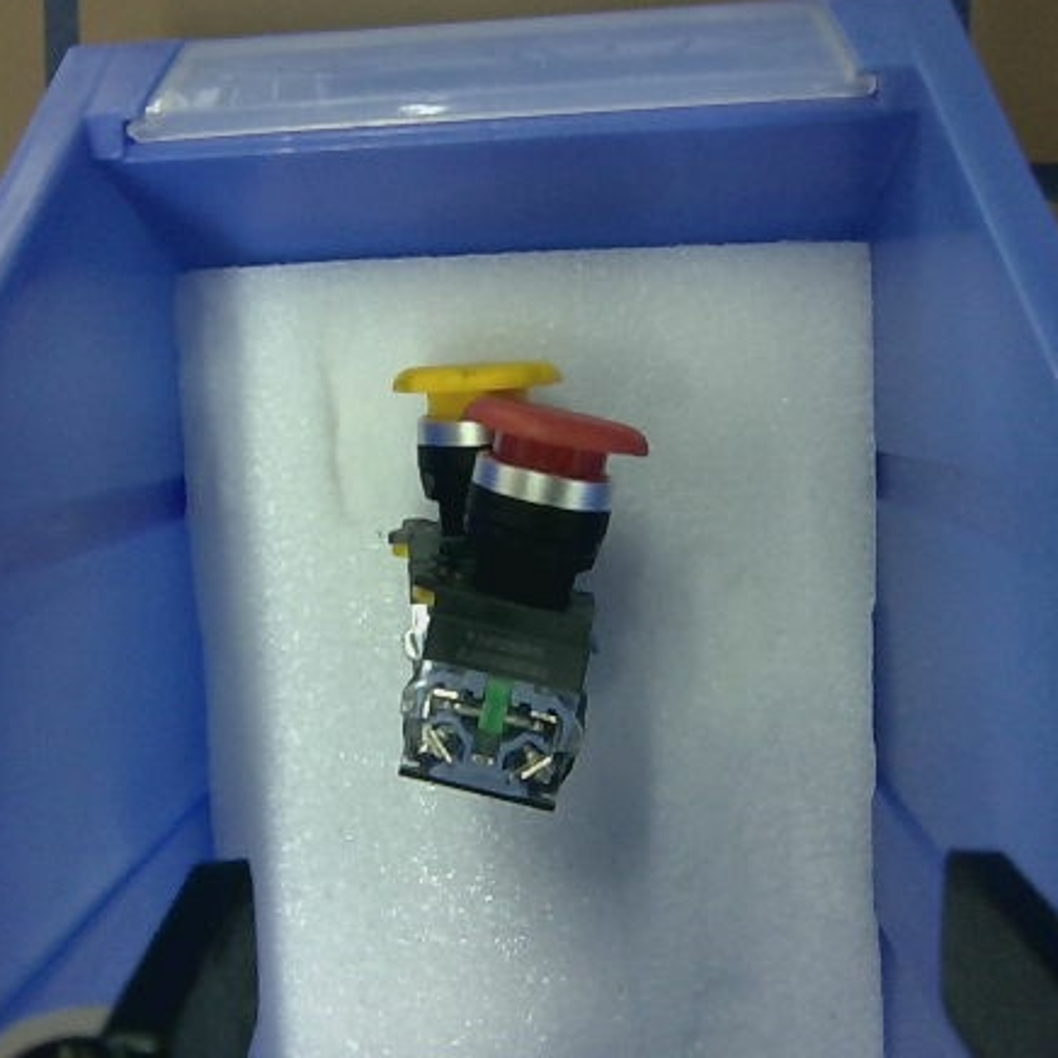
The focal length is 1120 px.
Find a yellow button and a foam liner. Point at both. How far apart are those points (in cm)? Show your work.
Yellow button: at (450, 389), depth: about 24.5 cm
Foam liner: at (685, 911), depth: about 28.2 cm
Difference in the image plane: about 14.0 cm
Depth difference = 28.2 - 24.5 = 3.7 cm
Distance = sqrt(difference in the image plane^2 + depth difference^2) = sqrt(14.0^2 + 3.7^2) = 14.5 cm
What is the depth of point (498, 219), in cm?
26.6
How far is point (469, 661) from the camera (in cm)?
22.5
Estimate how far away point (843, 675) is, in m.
0.28
